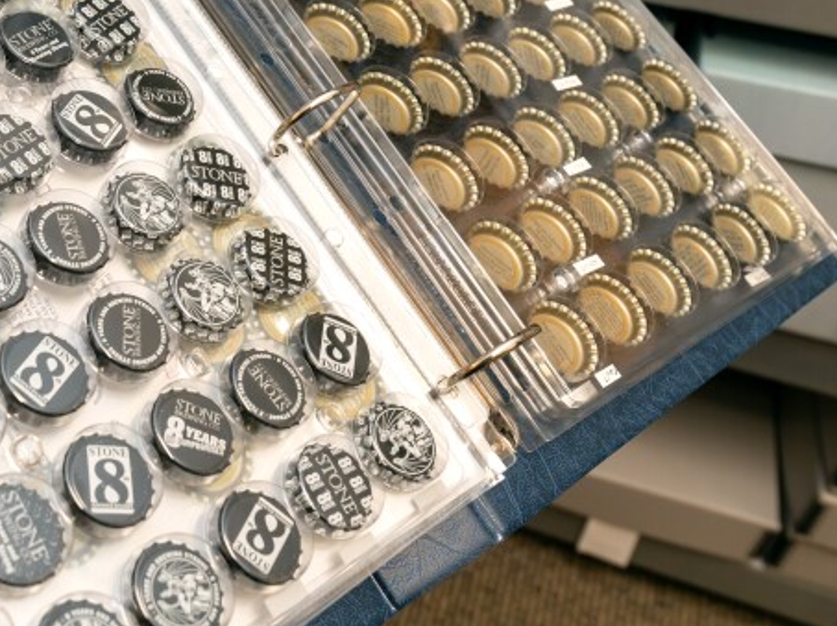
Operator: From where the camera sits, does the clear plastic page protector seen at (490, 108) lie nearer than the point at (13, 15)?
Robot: No
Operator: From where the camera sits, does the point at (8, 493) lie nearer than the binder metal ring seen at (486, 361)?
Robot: Yes
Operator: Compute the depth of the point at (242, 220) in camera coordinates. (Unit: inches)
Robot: 16.5
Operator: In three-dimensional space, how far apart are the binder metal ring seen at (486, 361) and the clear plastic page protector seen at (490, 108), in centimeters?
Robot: 11.6
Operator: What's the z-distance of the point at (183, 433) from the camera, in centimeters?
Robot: 36.6
